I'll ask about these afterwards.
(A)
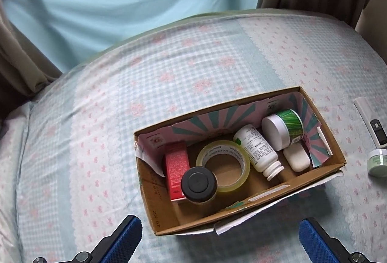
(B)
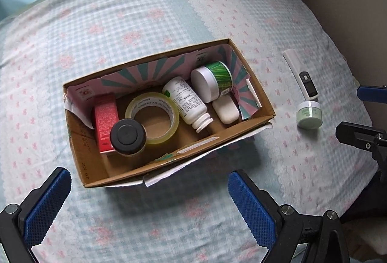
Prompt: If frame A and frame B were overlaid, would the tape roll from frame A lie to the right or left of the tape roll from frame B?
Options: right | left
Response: right

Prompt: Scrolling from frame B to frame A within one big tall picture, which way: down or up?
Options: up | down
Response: up

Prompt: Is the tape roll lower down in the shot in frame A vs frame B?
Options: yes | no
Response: yes

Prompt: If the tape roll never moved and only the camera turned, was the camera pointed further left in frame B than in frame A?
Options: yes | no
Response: no

